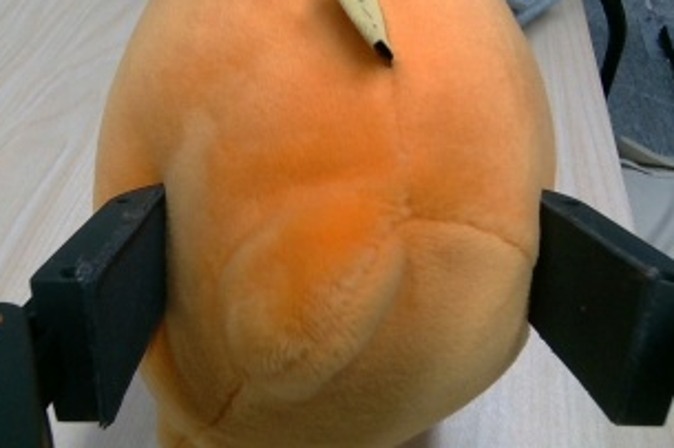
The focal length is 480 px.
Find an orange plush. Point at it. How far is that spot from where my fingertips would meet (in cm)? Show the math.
Where the fingertips would meet: pixel (339, 211), depth: about 11.2 cm
Orange plush: pixel (352, 166), depth: about 7.4 cm
Forward = object depth - fingertip depth = 7.4 - 11.2 = -3.8 cm
Right of the fingertips: about -0.2 cm
Down from the fingertips: about -0.9 cm
Distance = sqrt(forward^2 + right^2 + down^2) = sqrt((-3.8)^2 + (-0.2)^2 + (-0.9)^2) = 3.9 cm
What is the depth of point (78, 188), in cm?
19.1
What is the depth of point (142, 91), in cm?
8.7
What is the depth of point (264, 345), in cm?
7.1
